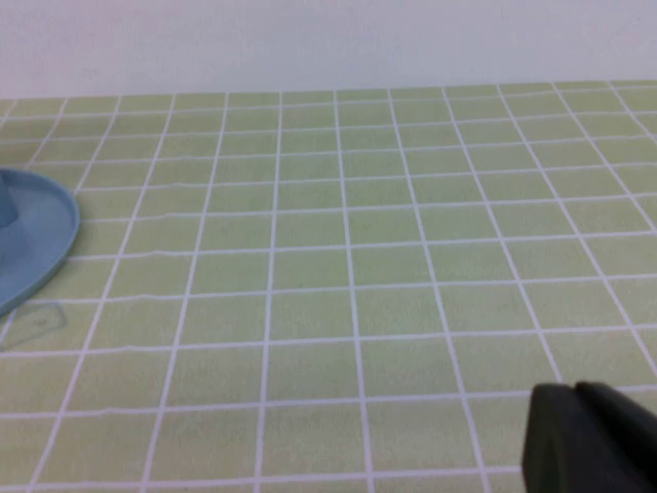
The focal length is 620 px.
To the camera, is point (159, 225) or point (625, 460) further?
point (159, 225)

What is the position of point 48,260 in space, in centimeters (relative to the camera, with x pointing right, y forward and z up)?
(-16.8, 38.6, -0.4)

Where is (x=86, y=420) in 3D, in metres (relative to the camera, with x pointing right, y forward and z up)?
(-0.112, 0.301, -0.080)

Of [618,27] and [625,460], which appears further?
[618,27]

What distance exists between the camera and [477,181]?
44.2 centimetres

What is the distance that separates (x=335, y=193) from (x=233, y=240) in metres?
0.083

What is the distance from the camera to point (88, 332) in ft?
1.130

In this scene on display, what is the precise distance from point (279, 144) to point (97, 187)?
0.139 m

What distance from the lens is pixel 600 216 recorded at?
40.9 centimetres

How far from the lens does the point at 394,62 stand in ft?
1.754

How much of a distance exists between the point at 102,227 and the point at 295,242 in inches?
5.12

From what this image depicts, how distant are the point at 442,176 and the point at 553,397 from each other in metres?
0.355

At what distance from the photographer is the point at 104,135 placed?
1.646 feet

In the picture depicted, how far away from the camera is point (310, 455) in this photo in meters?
0.283

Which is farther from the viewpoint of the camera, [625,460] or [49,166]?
[49,166]

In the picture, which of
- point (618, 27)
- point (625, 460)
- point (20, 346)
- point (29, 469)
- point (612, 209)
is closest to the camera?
point (625, 460)

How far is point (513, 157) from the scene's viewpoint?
18.25 inches

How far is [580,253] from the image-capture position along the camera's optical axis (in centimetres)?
38.3

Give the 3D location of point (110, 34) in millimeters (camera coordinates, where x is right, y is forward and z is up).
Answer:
(-173, 516, 182)

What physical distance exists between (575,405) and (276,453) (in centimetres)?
20.3

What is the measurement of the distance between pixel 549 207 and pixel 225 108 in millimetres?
277

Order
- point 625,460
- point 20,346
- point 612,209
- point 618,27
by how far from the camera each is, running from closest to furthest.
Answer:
point 625,460 < point 20,346 < point 612,209 < point 618,27

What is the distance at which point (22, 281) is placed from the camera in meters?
0.374
